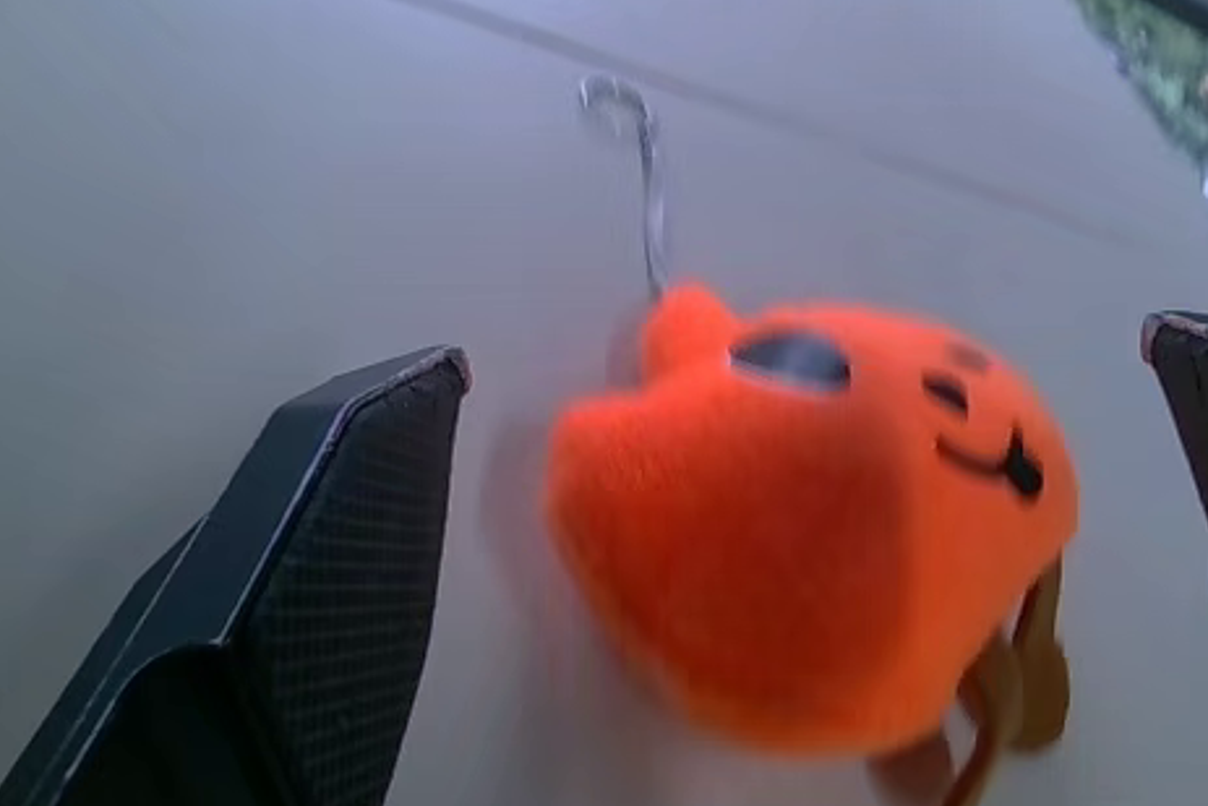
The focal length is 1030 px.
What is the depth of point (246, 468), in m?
0.074
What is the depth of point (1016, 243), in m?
0.326
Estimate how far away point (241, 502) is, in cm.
7.0
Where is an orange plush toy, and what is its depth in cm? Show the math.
Pixel: (807, 522)
Edge pixels: (746, 743), (908, 319)
Size in the image = sqrt((908 - 746)**2 + (743 - 319)**2) = 454 px
True size ~ 6.5 cm
Distance from the camera = focal length * true size / size in the image = 1030 * 6.5 / 454 = 14.7 cm
